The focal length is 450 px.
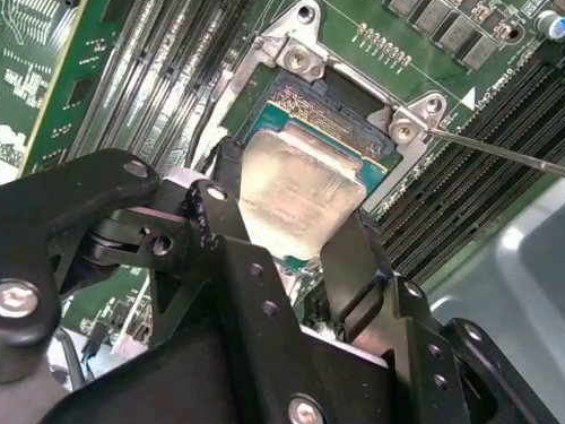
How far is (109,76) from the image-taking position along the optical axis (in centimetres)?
15.4

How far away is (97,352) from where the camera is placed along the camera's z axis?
9.16 inches

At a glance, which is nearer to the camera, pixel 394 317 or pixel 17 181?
pixel 17 181

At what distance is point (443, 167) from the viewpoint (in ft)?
0.573

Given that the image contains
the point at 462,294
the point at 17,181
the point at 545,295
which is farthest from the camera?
the point at 462,294

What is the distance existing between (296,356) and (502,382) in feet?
0.186

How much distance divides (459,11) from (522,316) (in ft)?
0.361

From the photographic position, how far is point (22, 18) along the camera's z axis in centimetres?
14.6

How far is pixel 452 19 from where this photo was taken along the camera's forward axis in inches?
5.80

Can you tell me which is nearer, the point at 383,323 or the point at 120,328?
the point at 383,323

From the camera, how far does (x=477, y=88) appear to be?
0.527 feet

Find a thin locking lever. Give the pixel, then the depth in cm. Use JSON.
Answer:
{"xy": [523, 161], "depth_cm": 12.3}

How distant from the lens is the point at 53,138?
14.7 centimetres

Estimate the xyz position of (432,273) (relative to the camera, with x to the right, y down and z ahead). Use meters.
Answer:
(0.067, 0.028, 0.205)

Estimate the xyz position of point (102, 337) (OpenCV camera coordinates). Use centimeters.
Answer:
(-9.4, 6.6, 22.8)

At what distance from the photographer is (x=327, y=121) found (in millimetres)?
164

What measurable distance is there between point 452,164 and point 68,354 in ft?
0.622

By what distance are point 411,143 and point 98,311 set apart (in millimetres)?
166
